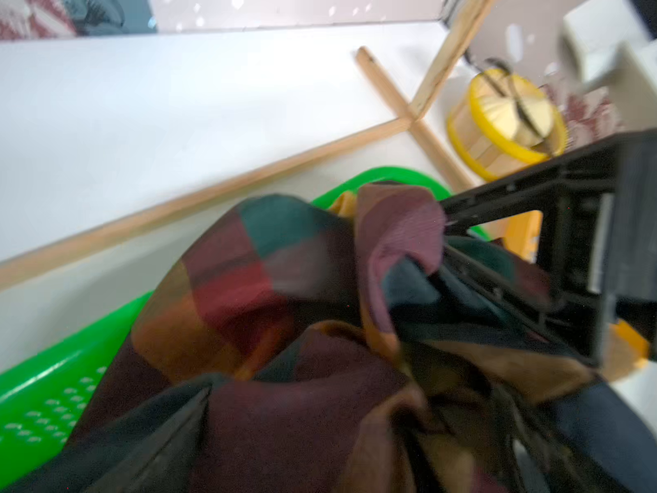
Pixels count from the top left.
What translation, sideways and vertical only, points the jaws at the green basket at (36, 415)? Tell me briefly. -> I'd say 15.4 cm left and 4.5 cm down.
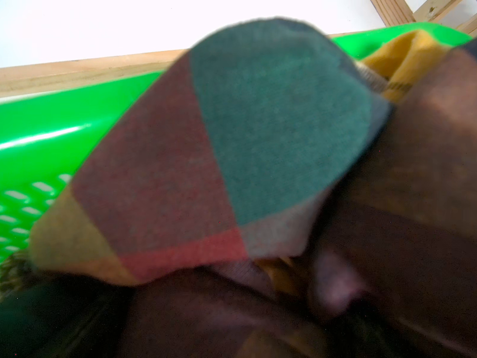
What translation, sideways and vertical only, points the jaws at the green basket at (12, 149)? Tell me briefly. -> I'd say 7.7 cm left and 6.2 cm up.
